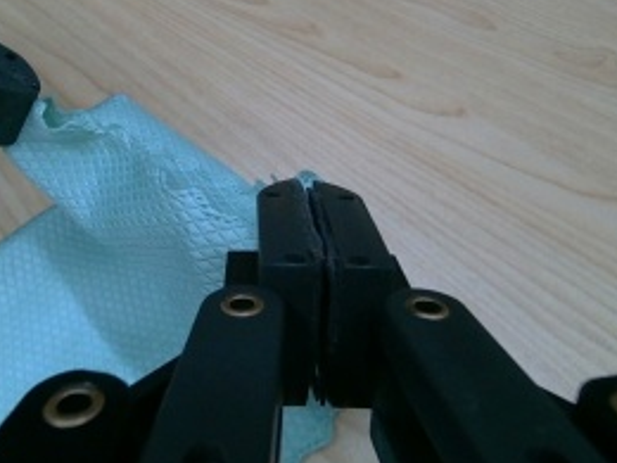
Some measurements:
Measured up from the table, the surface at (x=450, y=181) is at 0.0 centimetres.
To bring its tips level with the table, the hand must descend 6.0 centimetres.
